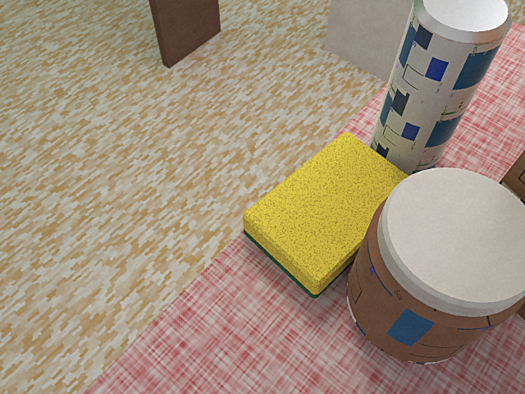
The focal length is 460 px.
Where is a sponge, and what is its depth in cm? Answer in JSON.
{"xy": [322, 212], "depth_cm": 30.5}
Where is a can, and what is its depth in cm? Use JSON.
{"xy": [436, 77], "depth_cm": 26.3}
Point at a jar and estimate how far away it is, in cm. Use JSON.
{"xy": [439, 265], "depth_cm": 21.0}
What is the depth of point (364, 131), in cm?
37.7
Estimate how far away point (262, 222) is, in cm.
30.1
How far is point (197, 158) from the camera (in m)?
1.49
